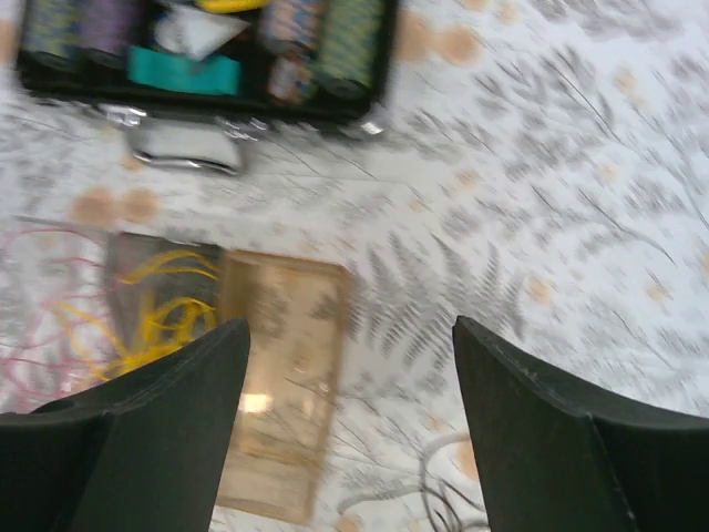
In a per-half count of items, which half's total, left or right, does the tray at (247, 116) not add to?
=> right
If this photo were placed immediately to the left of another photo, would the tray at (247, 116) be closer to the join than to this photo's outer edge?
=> no
